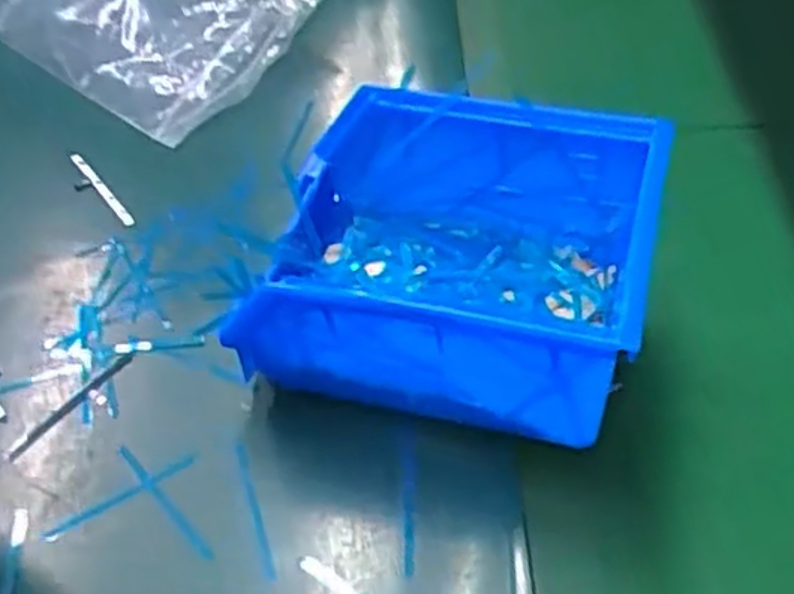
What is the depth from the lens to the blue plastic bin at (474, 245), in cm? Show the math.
Opposite edges: (281, 239), (645, 315)
Real span parallel to the image plane ≈ 13.8 cm
Span in the image = √((645 − 281)² + (315 − 239)²) = 372 px
Focal length ≈ 960 px
Distance = focal length × real span / span in the image = 960 × 13.8 / 372 = 35.6 cm
